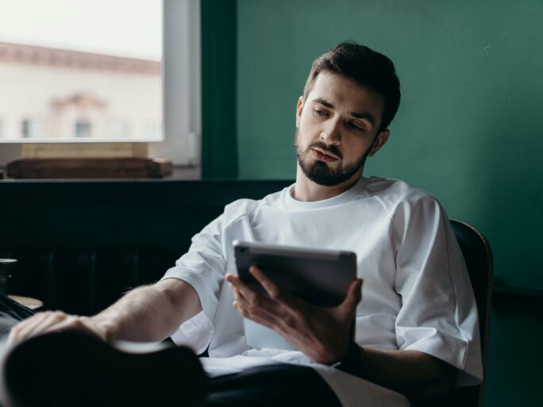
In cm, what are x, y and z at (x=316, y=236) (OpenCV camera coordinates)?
(10, 7, 146)

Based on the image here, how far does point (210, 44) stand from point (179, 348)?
1453 millimetres

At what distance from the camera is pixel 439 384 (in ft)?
4.05

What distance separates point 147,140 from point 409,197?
1216mm

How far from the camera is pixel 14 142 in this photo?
2.38 meters

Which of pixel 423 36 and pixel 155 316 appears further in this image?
pixel 423 36

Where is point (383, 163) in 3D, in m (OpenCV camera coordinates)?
(0.30, -0.11, 1.80)

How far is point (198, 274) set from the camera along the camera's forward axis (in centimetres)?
148

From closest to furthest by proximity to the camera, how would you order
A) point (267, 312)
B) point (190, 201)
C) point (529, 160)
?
point (267, 312) < point (529, 160) < point (190, 201)

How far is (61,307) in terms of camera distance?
6.57 ft

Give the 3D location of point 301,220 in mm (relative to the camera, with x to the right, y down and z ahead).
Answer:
(66, 37, 1490)

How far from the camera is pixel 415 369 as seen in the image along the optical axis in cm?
121

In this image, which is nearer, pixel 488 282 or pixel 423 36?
pixel 488 282

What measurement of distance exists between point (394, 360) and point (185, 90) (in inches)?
54.5

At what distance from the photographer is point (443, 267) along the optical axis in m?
1.30

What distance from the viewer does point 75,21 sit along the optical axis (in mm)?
2386

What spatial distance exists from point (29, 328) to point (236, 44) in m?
1.37

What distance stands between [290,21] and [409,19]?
17.4 inches

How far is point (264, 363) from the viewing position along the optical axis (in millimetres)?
1214

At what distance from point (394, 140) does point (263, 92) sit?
0.54 meters

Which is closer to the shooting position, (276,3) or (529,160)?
(529,160)

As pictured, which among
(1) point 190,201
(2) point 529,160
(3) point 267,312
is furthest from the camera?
(1) point 190,201

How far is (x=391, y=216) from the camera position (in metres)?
1.39
